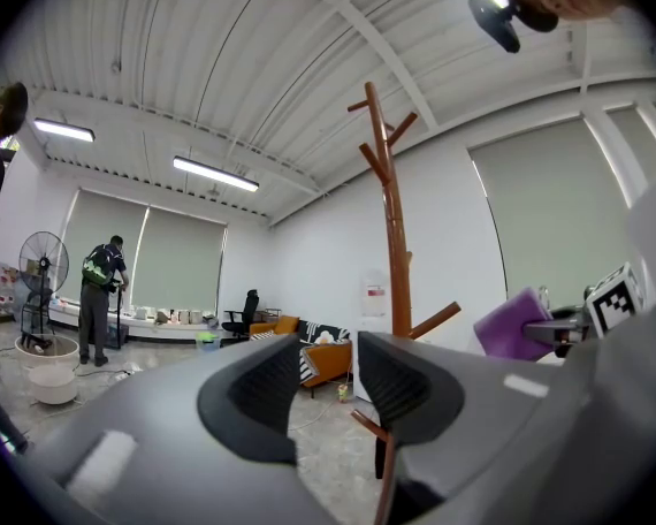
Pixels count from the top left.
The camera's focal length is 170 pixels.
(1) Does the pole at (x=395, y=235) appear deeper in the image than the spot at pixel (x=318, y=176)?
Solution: no
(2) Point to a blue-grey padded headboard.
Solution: blue-grey padded headboard not visible
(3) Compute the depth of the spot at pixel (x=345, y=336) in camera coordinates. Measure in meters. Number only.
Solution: 2.00
